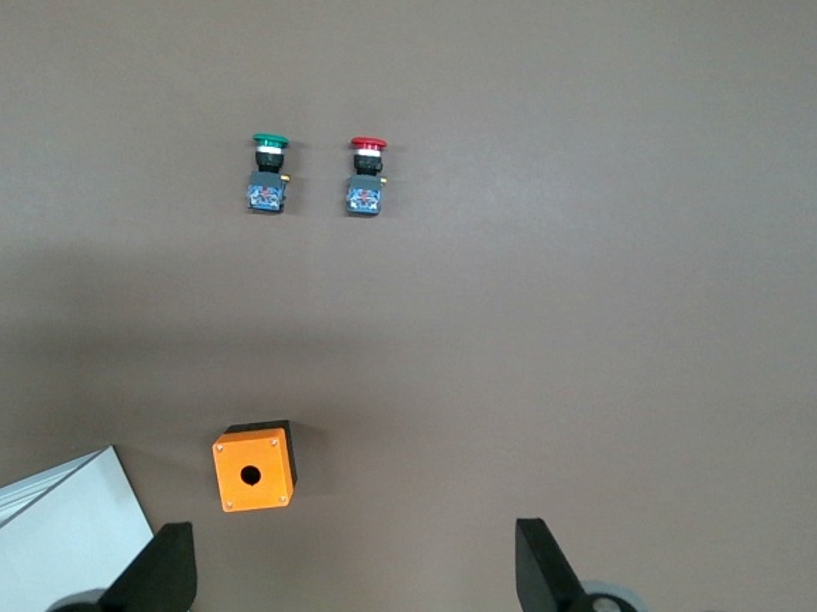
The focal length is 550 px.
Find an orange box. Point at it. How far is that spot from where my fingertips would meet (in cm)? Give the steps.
Where the fingertips would meet: pixel (355, 528), depth ≈ 16.4 cm
Orange box: pixel (254, 453), depth ≈ 58.0 cm
Ahead = object depth - fingertip depth = 58.0 - 16.4 = 41.6 cm
Right of the fingertips ≈ -13.4 cm
Down from the fingertips ≈ 7.2 cm
Total distance = sqrt(ahead^2 + right^2 + down^2) = sqrt(41.6^2 + (-13.4)^2 + 7.2^2) = 44.3 cm
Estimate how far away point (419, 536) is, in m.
0.662
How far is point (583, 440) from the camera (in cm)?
64.6
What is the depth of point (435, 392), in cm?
63.5
